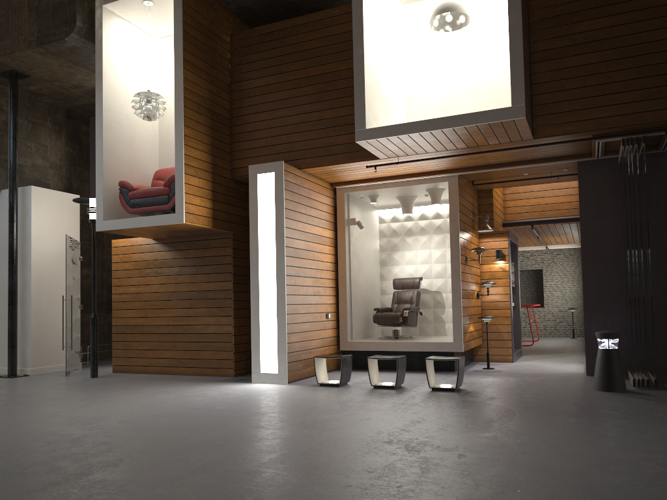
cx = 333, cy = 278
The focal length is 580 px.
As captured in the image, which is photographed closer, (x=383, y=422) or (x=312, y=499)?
(x=312, y=499)

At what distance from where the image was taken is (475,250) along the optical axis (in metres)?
9.06

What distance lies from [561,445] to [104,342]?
10205 mm

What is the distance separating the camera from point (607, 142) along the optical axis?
7357 mm

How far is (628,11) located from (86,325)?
34.8ft

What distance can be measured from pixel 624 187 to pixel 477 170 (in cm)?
217

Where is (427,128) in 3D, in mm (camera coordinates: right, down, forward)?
(1098, -1754, 6732)

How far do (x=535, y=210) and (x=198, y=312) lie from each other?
6709mm

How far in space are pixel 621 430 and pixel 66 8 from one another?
9.02 m

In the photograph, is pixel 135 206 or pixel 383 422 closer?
pixel 383 422

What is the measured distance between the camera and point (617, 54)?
6.79 meters

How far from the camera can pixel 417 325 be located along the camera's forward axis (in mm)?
10671

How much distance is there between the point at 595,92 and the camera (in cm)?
687

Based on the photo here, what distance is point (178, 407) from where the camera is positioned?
621 centimetres

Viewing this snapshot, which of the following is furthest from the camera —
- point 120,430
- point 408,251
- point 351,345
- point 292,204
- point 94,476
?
point 408,251

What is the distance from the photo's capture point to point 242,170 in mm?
8862

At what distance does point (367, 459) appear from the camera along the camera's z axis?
3.93 metres

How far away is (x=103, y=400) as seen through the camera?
22.2 ft

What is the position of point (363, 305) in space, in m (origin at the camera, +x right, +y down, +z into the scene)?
(0.52, 0.46, 10.11)

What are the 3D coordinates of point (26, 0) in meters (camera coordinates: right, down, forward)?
(-4.73, -4.29, 8.89)

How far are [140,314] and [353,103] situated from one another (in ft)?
15.9

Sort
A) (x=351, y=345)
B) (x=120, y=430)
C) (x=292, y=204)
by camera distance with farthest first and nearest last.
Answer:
(x=351, y=345)
(x=292, y=204)
(x=120, y=430)

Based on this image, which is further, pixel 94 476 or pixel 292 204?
pixel 292 204
